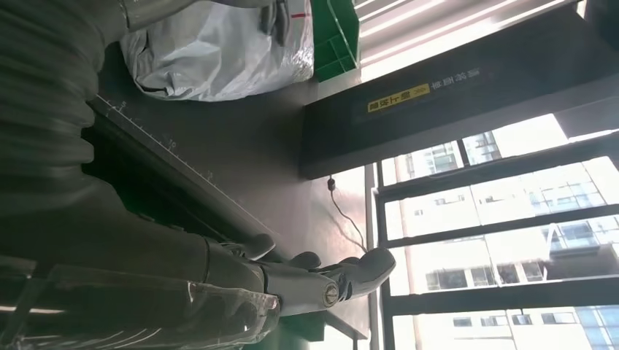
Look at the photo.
Question: i need the depth for the spot at x=137, y=68
I need it in cm.
Answer: 25.1 centimetres.

Question: I'd like to know the distance between the spot at x=161, y=87 and the spot at x=141, y=205. I need it in cm.
Answer: 11.4 centimetres.

Question: Could you estimate how far the spot at x=161, y=87 is from the camera in cm?
Answer: 26.6 centimetres.

Question: Under 10 centimetres from the camera, the spot at x=141, y=205? Reply YES or NO.
Answer: NO.

